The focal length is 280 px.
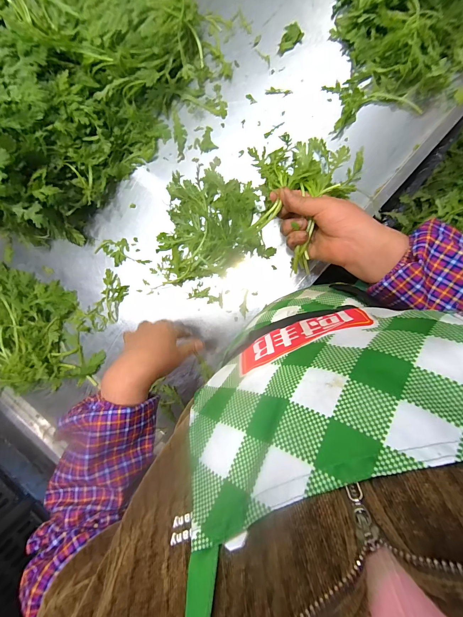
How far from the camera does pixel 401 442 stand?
153mm

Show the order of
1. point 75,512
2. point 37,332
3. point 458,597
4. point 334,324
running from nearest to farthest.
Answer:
point 458,597 < point 334,324 < point 75,512 < point 37,332

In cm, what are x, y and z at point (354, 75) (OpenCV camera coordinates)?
(19.8, -37.4, 44.4)

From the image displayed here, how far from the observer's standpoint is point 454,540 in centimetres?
12.1

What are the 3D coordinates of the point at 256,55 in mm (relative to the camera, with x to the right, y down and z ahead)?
(43, -426, 466)

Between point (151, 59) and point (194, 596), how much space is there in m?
0.61

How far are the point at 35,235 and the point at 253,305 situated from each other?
0.43 meters

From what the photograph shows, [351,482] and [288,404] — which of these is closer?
[351,482]

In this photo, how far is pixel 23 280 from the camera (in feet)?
1.75

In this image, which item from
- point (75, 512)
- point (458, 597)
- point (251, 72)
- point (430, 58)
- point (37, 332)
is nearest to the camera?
point (458, 597)

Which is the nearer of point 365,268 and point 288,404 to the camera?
point 288,404

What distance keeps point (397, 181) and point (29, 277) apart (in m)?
0.68

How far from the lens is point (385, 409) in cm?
16.6

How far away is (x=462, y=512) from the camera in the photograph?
0.13 meters

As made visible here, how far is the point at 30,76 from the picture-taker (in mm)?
401

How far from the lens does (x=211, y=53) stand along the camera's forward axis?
0.47 meters

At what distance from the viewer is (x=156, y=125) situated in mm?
493

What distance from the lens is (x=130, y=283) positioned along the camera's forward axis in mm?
524

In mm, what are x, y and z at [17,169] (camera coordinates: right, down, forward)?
(-320, -208, 413)

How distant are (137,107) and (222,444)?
1.806 ft

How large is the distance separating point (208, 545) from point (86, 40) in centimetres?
65.4

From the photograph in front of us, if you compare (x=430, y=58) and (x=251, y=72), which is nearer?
(x=430, y=58)

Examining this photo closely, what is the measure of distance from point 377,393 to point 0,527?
0.60 meters
